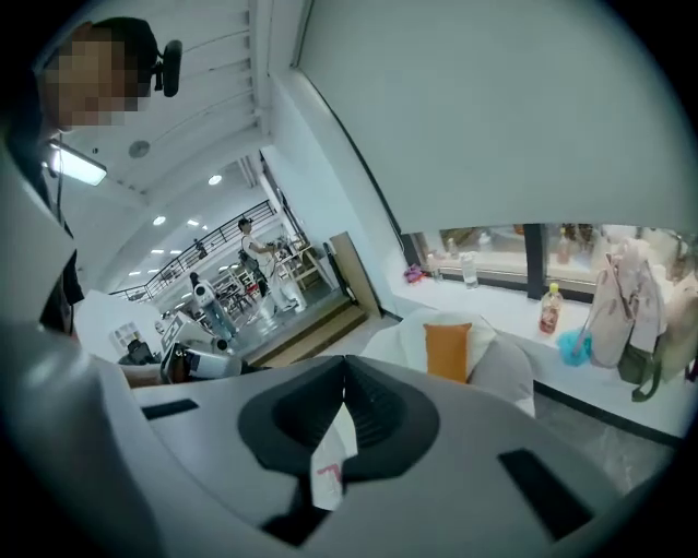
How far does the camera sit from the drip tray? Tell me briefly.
This photo doesn't show any drip tray.
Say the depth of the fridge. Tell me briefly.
I'd need a view that shows the fridge, and this one doesn't.
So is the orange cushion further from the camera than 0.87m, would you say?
No
